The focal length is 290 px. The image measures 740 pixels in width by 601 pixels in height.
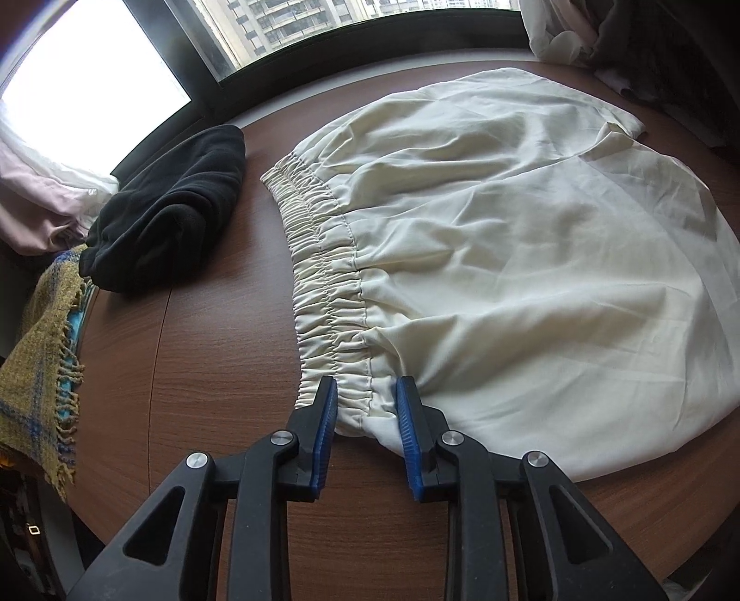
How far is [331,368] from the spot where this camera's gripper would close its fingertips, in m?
0.02

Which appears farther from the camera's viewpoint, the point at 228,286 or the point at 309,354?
the point at 228,286

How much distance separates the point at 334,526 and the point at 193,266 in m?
0.24

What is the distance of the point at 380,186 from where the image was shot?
0.18 m

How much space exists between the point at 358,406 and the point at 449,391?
43 millimetres

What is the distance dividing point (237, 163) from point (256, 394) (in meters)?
0.24

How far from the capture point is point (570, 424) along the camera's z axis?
10.3 centimetres

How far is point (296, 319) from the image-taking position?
0.16 m

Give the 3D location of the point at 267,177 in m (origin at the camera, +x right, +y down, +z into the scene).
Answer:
(-0.096, -0.131, 0.240)

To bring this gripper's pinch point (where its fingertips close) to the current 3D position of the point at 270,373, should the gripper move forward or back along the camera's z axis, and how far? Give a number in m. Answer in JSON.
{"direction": "forward", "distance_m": 0.030}

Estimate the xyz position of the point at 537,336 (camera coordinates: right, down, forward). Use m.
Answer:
(0.082, 0.011, 0.122)

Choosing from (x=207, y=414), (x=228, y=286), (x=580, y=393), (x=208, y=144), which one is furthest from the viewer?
(x=208, y=144)

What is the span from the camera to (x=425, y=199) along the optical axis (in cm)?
17.5

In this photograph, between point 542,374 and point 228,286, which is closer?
point 542,374

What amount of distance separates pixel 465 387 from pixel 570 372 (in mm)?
56

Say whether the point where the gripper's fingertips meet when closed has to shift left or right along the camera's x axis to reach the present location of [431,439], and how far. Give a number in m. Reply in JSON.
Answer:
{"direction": "right", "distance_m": 0.020}

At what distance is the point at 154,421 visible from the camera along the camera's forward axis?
0.560 ft

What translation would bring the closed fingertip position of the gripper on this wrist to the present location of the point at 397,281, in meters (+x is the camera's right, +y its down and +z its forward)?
(0.016, -0.053, 0.023)

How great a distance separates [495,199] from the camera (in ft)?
0.52

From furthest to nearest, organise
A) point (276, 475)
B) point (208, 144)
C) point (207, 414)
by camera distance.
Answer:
point (208, 144)
point (207, 414)
point (276, 475)

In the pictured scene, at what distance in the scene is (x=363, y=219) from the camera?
175 millimetres

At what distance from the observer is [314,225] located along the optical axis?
0.18 metres

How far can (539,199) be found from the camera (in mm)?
151

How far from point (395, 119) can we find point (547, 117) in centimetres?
15.2

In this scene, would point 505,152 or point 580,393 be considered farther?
point 505,152

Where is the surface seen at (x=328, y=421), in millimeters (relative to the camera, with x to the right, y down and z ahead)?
(-14, 38, 96)

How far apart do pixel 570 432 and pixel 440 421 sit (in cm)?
7.5
